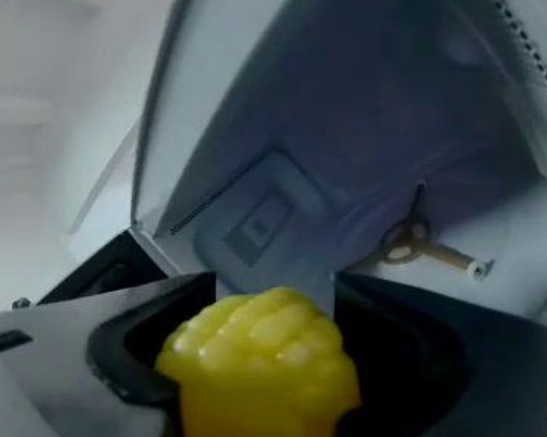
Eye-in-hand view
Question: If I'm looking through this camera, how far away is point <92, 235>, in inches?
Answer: It's 103.2 in away.

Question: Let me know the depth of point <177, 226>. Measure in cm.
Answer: Approximately 24.5 cm.

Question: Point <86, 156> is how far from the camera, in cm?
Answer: Maybe 196.7 cm.

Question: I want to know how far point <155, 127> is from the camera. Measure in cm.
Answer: That's 9.7 cm.

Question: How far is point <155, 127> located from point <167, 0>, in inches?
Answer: Somewhere around 91.1 in.

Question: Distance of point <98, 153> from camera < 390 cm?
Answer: Yep.

